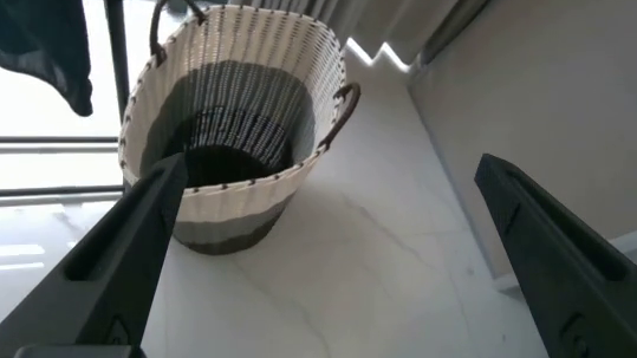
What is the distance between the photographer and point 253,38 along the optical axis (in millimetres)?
1010

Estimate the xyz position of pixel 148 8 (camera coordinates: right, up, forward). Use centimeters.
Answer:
(-64.7, 64.7, 140.4)

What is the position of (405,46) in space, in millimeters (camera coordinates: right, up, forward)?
(422, 643, 1864)

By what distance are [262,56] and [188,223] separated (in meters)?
0.516

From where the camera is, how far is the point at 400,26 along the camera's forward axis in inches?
69.13

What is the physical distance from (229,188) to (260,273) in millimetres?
565

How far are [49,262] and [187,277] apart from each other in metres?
0.364

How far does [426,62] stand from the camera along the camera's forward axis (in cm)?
190.8

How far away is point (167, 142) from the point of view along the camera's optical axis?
40.76 inches

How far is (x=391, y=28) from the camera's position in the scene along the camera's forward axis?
1730mm

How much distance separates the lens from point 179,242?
1.166 metres

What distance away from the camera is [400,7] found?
1.660 meters

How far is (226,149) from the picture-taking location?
124.7cm

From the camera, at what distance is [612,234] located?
3.989 feet

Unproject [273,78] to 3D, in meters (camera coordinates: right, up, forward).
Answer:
(-0.137, 0.304, 1.145)

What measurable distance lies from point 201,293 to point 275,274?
0.237m

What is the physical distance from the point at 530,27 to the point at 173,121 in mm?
1356
